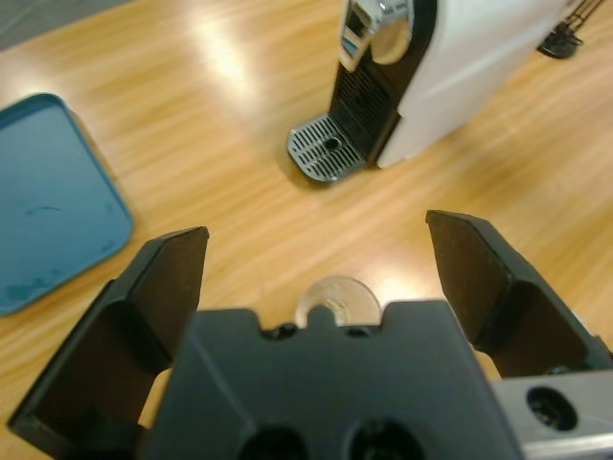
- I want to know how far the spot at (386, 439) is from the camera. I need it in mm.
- The camera is 42 millimetres from the spot at (386, 439).
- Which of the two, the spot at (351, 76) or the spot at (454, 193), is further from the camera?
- The spot at (454, 193) is farther.
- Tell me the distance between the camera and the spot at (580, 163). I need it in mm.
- Close to 415 millimetres.
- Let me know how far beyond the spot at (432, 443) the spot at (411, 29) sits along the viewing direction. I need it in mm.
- Around 161 millimetres, I think.
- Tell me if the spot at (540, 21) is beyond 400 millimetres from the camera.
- No
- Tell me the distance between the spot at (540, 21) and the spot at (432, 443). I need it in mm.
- They're about 370 millimetres apart.
